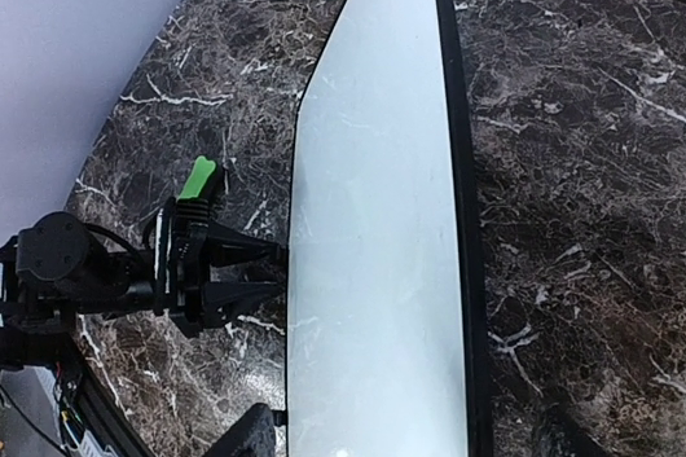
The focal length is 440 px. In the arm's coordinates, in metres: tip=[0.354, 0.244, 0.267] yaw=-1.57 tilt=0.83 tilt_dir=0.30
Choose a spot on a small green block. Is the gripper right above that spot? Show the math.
Small green block: at (197, 179)
Going straight down, the gripper lands at: (434, 412)
Error right in the image ~ -0.326 m
Error up in the image ~ 0.198 m
Image right, in the arm's axes = (cos(yaw), sin(yaw)) = (cos(-1.57), sin(-1.57)) = (0.001, -1.000)
Image up, in the arm's axes = (-sin(yaw), cos(yaw)) = (1.000, 0.001)
Move = error right * image right + error up * image up = -0.326 * (0.001, -1.000) + 0.198 * (1.000, 0.001) = (0.198, 0.326) m
New position = tip + move = (0.354, 0.244) + (0.198, 0.326) = (0.552, 0.570) m
Distance to move = sqrt(0.198**2 + 0.326**2) = 0.381 m
Lined up (within 0.02 m)? 0.381 >= 0.02, so no
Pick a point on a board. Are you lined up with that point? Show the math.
Board: at (376, 253)
Going straight down, the gripper lands at: (434, 412)
Error right in the image ~ -0.036 m
Error up in the image ~ 0.060 m
Image right, in the arm's axes = (cos(yaw), sin(yaw)) = (cos(-1.57), sin(-1.57)) = (0.001, -1.000)
Image up, in the arm's axes = (-sin(yaw), cos(yaw)) = (1.000, 0.001)
Move = error right * image right + error up * image up = -0.036 * (0.001, -1.000) + 0.060 * (1.000, 0.001) = (0.060, 0.036) m
New position = tip + move = (0.354, 0.244) + (0.060, 0.036) = (0.414, 0.280) m
Distance to move = sqrt(0.060**2 + 0.036**2) = 0.070 m
Lined up (within 0.02 m)? 0.070 >= 0.02, so no
